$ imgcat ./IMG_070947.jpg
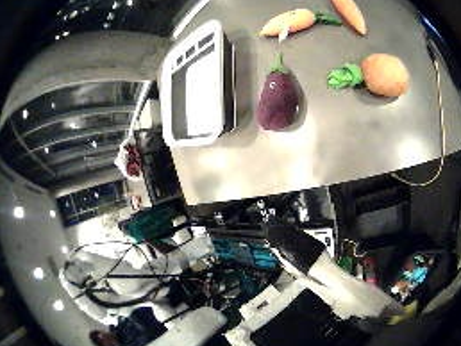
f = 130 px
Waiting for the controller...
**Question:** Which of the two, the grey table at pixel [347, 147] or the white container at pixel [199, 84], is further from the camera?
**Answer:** Looks like the white container.

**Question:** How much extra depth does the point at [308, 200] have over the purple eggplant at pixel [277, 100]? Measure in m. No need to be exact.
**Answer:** 0.37 meters.

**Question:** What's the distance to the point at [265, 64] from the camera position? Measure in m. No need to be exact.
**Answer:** That's 0.31 meters.

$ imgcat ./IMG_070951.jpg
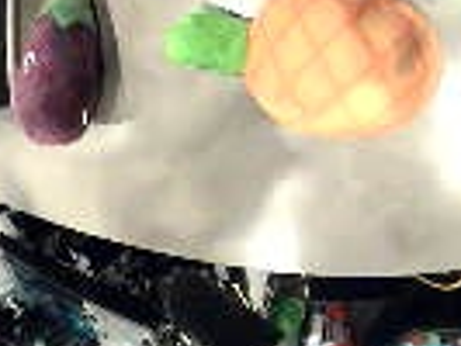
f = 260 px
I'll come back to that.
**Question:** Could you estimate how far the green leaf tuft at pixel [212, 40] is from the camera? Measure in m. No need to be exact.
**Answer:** 0.15 meters.

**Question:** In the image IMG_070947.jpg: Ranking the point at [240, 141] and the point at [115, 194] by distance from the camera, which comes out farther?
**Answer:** The farther one is the point at [115, 194].

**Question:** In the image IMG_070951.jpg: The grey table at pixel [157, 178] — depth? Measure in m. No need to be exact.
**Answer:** About 0.27 meters from the camera.

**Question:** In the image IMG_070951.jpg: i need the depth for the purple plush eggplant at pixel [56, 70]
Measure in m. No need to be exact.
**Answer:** 0.18 meters or so.

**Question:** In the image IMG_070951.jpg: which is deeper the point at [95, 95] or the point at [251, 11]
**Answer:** I'd go with the point at [95, 95].

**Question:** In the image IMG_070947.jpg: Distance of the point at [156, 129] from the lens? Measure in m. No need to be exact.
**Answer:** 1.64 meters from the camera.

